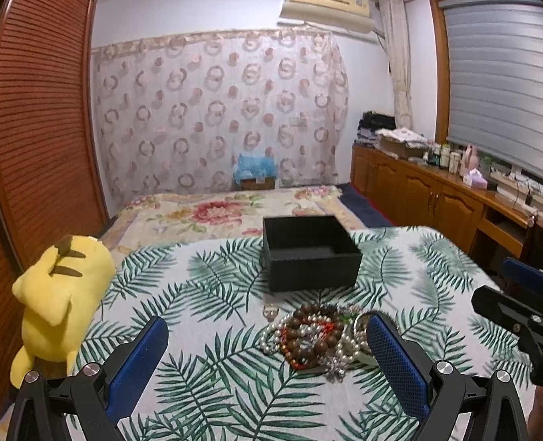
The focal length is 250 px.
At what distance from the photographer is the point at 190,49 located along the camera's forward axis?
1.661 meters

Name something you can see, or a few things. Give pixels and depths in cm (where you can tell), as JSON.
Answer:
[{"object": "leaf-print cloth", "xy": [208, 395], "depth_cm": 19.0}, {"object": "small ring", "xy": [270, 312]}, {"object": "yellow plush toy", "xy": [58, 295], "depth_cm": 37.2}, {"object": "wooden sideboard", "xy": [428, 199], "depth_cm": 141.5}, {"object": "floral bedspread", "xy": [228, 211], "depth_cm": 129.6}, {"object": "slatted wooden wardrobe", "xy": [36, 136]}]

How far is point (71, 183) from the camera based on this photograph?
834mm

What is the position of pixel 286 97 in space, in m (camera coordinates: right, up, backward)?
(0.138, 1.115, -2.018)

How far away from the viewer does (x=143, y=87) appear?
66.76 inches

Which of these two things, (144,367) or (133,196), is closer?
(144,367)

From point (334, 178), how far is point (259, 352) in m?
2.278

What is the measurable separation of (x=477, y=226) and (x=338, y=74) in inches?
69.60

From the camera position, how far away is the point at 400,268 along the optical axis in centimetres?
38.1

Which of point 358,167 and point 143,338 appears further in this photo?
point 358,167

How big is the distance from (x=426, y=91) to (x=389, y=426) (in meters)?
2.378

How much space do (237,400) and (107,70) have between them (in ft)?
8.171

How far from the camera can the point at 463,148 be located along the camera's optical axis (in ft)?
4.837

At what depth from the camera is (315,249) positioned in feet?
1.417

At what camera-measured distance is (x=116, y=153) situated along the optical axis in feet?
6.125

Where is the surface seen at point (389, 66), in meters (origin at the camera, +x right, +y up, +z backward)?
(1.213, 1.643, -1.979)

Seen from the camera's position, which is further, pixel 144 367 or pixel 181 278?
pixel 181 278

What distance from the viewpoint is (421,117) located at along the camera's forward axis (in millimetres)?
1781
